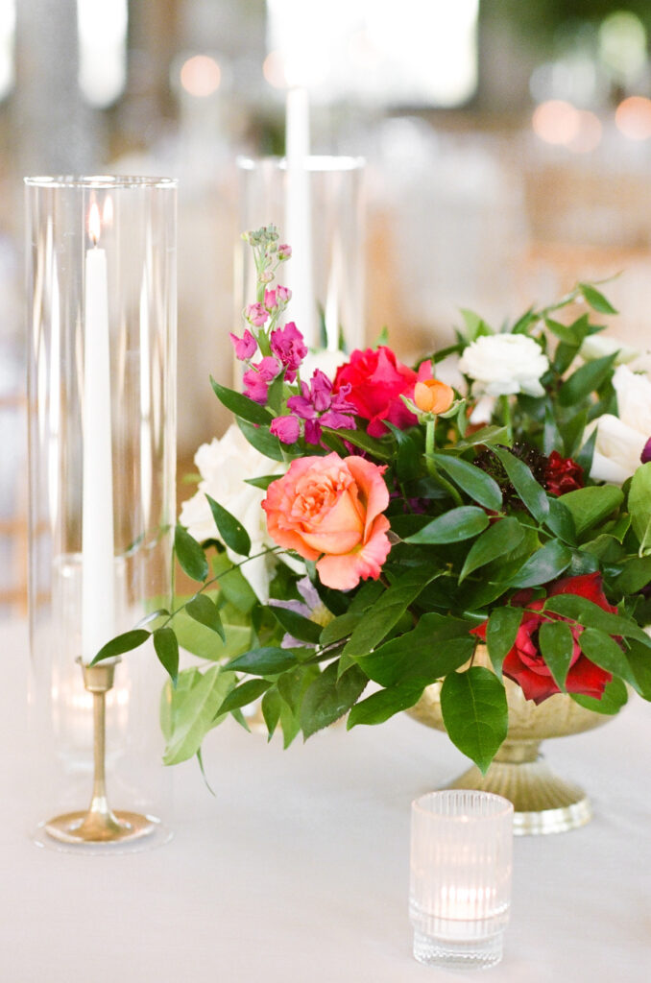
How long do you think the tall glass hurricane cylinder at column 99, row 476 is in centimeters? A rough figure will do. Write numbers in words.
forty-four centimetres

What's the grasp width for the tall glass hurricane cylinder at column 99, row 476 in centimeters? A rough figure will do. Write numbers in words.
nine centimetres

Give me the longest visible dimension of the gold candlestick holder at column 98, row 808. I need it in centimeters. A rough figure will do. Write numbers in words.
twelve centimetres

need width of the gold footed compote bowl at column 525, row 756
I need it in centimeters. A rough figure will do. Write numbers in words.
thirteen centimetres

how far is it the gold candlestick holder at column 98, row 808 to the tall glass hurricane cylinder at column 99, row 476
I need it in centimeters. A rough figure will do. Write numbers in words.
twenty-two centimetres

